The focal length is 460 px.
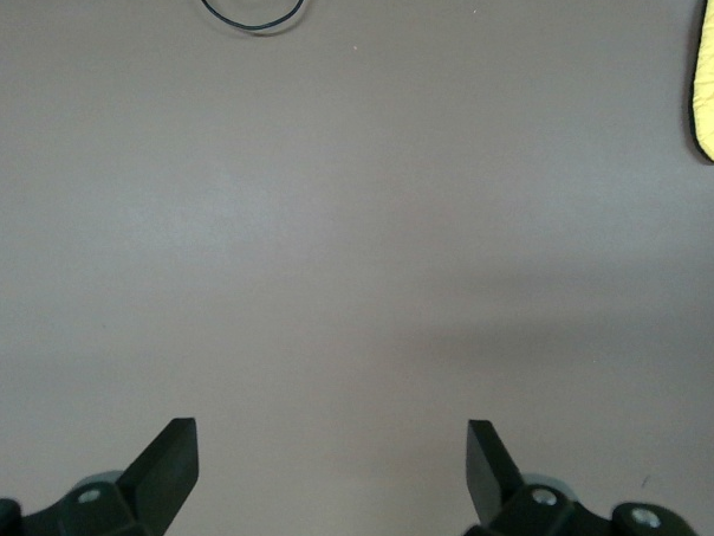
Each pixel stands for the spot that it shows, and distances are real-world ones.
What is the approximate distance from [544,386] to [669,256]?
0.232 metres

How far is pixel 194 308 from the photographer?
602mm

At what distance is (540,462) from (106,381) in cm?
59.0

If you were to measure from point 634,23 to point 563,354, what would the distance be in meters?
0.425

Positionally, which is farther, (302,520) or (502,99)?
(302,520)

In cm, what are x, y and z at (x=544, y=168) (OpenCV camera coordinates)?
(23.8, -12.6, 58.0)

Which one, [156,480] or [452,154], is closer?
[156,480]

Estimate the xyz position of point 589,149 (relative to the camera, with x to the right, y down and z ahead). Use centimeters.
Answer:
(29.5, -15.0, 57.7)

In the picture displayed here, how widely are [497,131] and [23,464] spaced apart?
0.772 m

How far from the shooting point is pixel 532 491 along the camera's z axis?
0.107 metres

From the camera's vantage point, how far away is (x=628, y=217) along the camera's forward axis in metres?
0.580

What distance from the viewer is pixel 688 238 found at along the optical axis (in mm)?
580

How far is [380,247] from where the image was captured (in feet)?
1.936

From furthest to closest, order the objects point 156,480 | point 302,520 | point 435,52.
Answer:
point 302,520 → point 435,52 → point 156,480

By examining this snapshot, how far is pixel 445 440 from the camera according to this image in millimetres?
603

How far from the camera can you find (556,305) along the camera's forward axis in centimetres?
58.9

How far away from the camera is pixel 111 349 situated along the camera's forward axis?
60.8cm

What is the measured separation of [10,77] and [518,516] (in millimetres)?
751

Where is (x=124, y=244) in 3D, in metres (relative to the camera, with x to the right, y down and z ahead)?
(-0.304, -0.031, 0.600)

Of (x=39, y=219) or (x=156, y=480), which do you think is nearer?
(x=156, y=480)

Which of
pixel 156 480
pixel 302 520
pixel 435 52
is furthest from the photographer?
pixel 302 520

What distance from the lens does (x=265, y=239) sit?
0.594 metres

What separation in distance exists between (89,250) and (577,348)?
0.652 metres
